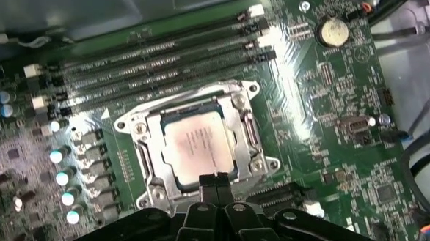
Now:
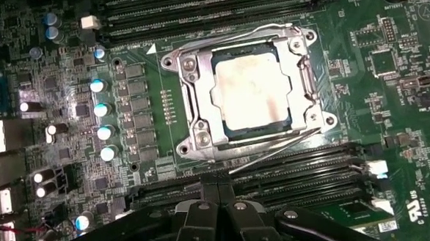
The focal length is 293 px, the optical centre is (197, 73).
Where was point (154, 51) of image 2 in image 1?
[107, 116]
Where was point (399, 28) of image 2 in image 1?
[336, 72]
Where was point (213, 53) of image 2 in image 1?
[162, 115]
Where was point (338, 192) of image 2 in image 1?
hidden
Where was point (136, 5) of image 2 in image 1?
[86, 74]
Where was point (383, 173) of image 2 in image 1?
[318, 213]
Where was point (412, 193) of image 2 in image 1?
[348, 219]
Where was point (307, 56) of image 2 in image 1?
[249, 110]
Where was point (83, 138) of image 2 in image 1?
[50, 202]
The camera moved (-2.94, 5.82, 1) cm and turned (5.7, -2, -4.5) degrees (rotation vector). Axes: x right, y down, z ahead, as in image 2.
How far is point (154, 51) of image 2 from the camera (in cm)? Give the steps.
Same point in image 1: (107, 116)
Lens distortion: small
Without the rotation = (107, 116) rotated by (-5.7, 2, 4.5) degrees = (112, 139)
Parallax in y = 139 - 51 = 88 px
Pixels from centre = 139 - 73 = 66 px
Depth = (focal length * move down - pixels from centre * move ahead) / parallax = (293 * 5.82 - 66 * 1) / 88 = (1705.26 - 66) / 88 = 1639.26 / 88 = 18.6 cm
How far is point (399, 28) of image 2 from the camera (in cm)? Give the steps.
Same point in image 1: (336, 72)
Lens distortion: small
Without the rotation = (336, 72) rotated by (-5.7, 2, 4.5) degrees = (348, 113)
Parallax in y = 113 - 28 = 85 px
Pixels from centre = 113 - 73 = 40 px
Depth = (focal length * move down - pixels from centre * move ahead) / parallax = (293 * 5.82 - 40 * 1) / 85 = (1705.26 - 40) / 85 = 1665.26 / 85 = 19.6 cm
